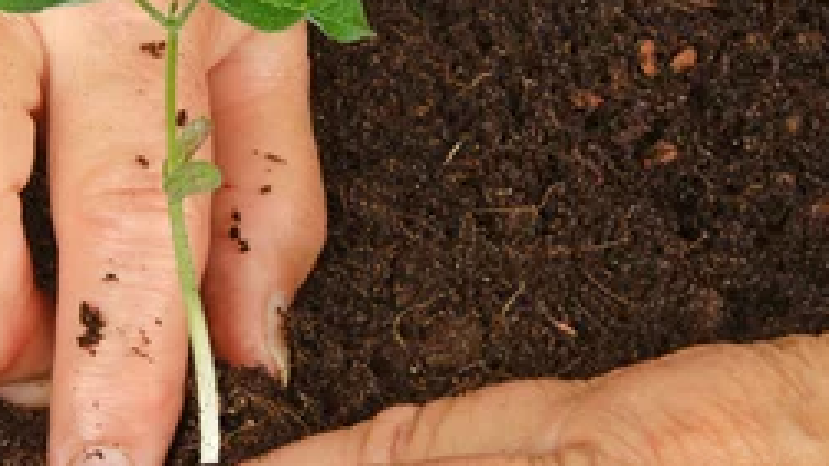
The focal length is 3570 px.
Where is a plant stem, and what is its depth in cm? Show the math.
Pixel: (186, 252)
Edges: (163, 18), (209, 464)
Span in pixels = √((209 − 163)² + (464 − 18)²) = 448 px
True span ≈ 7.4 cm
Depth = focal length × true span ÷ span in pixels = 3570 × 7.4 ÷ 448 = 59.0 cm
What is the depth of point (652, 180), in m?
0.653
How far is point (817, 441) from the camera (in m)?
0.561
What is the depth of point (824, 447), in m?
0.560
